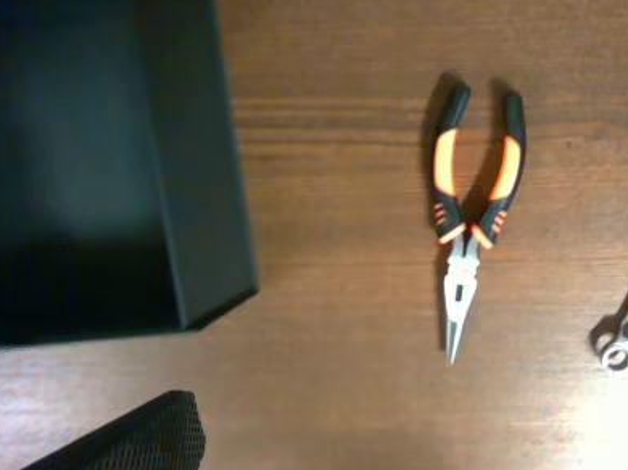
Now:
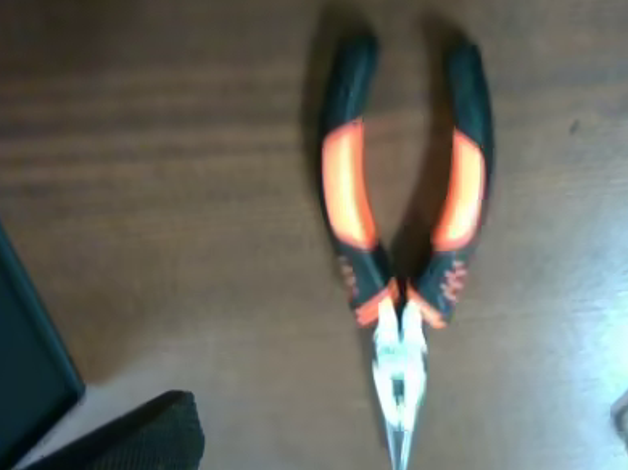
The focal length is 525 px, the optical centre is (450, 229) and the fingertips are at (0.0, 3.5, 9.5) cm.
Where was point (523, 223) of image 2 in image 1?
[538, 199]
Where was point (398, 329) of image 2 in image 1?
[463, 252]
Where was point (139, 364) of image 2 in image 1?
[297, 274]
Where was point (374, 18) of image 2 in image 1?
[468, 81]
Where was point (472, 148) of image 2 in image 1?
[515, 144]
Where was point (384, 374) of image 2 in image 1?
[451, 281]
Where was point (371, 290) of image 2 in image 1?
[452, 223]
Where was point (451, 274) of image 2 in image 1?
[499, 216]
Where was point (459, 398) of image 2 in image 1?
[492, 314]
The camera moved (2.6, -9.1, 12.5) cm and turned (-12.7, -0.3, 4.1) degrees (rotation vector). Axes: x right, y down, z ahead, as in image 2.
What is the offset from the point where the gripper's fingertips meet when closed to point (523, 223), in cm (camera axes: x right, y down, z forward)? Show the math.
In image 1: (538, 199)
Lens distortion: small
With the camera's turn undone = (538, 199) rotated by (12.7, 0.3, -4.1) degrees = (538, 72)
Shift in y = 72 - 223 = -151 px
Pixels from centre = 72 - 229 = -157 px
Depth = (focal length · move down - pixels from centre · move ahead) / shift = (525 · (-9.1) - (-157) · 12.5) / (-151) = (-4777.5 - (-1962.5)) / (-151) = -2815 / (-151) = 18.6 cm
Right of the camera = (x - centre x) · depth / focal length = (523 - 450) · 18.6 / 525 = 2.6 cm
Down from the camera = (y - centre y) · depth / focal length = (223 - 229) · 18.6 / 525 = -0.2 cm
Offset = (right, down, depth) - fingertips = (2.6, -0.2, 18.6) - (0.0, 3.5, 9.5) = (2.6, -3.7, 9.1) cm
Between the fingers? no
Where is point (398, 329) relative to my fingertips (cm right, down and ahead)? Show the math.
In image 1: (463, 252)
Lens distortion: small
With the camera's turn undone = (463, 252) rotated by (12.7, 0.3, -4.1) degrees = (463, 134)
Shift in y = 134 - 329 = -195 px
Pixels from centre = 134 - 229 = -95 px
Depth = (focal length · move down - pixels from centre · move ahead) / shift = (525 · (-9.1) - (-95) · 12.5) / (-195) = (-4777.5 - (-1187.5)) / (-195) = -3590 / (-195) = 18.4 cm
Right of the camera = (x - centre x) · depth / focal length = (398 - 450) · 18.4 / 525 = -1.8 cm
Down from the camera = (y - centre y) · depth / focal length = (329 - 229) · 18.4 / 525 = 3.5 cm
Offset = (right, down, depth) - fingertips = (-1.8, 3.5, 18.4) - (0.0, 3.5, 9.5) = (-1.8, 0.0, 8.9) cm
Between the fingers? no
